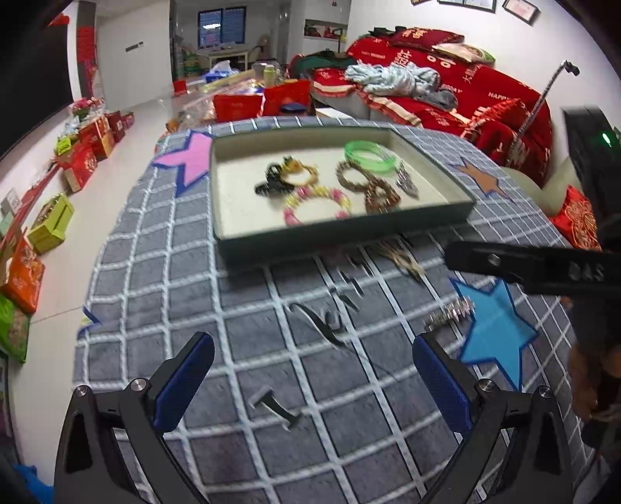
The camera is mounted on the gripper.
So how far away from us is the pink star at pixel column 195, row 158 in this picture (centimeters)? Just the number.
30.1
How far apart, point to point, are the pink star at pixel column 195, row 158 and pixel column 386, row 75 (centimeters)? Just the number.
155.1
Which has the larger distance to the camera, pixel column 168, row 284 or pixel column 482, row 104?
pixel column 482, row 104
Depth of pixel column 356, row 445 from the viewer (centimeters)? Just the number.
11.4
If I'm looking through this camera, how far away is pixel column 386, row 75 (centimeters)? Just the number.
116.4
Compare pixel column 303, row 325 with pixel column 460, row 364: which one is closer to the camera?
pixel column 460, row 364
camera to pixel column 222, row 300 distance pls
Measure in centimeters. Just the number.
16.8
